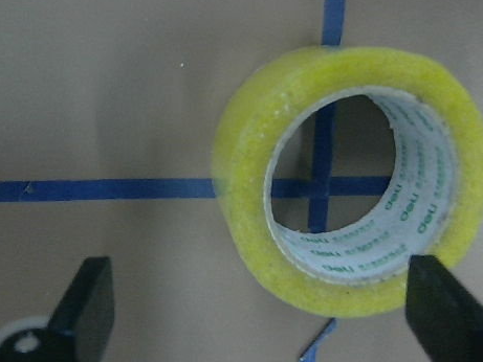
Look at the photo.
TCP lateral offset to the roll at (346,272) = right 3.9 cm
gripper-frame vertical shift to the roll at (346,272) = down 2.2 cm
